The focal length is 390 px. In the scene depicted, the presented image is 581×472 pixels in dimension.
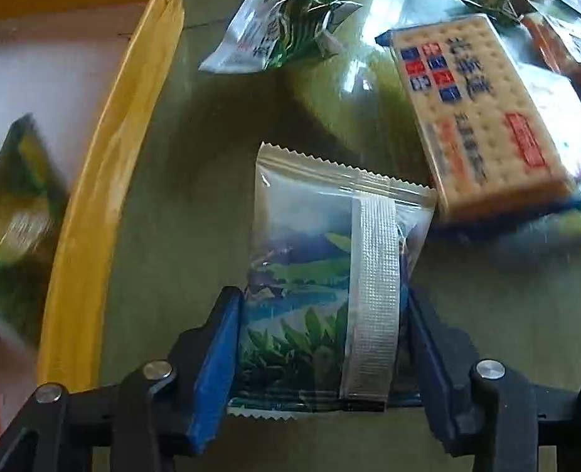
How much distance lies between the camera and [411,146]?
174 millimetres

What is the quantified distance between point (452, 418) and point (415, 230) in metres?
0.067

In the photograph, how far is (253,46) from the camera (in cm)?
16.4

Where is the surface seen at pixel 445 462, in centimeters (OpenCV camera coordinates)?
(6.4, 10.1, 13.8)

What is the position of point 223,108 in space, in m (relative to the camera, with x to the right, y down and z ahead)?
(-0.036, -0.066, 0.194)

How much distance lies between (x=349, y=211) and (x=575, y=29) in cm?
25.8

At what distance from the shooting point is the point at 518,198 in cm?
12.5

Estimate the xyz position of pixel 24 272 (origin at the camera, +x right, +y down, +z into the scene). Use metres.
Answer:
(-0.078, 0.013, 0.094)

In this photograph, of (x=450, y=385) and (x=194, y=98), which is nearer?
(x=450, y=385)

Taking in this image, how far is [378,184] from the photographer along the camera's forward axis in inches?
4.74

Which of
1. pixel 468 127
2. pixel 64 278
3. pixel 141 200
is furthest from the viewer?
pixel 141 200

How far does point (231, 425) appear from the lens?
0.461 ft

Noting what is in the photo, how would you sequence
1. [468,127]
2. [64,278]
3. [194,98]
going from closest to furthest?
[64,278] < [468,127] < [194,98]

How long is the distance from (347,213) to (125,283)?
10.2cm

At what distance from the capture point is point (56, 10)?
167 mm

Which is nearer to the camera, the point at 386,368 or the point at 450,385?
the point at 450,385

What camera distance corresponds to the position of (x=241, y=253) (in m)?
0.167

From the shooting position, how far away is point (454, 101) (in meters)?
0.140

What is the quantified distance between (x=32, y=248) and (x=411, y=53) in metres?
0.167

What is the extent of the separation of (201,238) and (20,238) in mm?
84

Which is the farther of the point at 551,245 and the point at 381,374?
the point at 551,245

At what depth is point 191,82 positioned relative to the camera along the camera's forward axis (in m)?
0.199

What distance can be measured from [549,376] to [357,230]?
13.7 cm
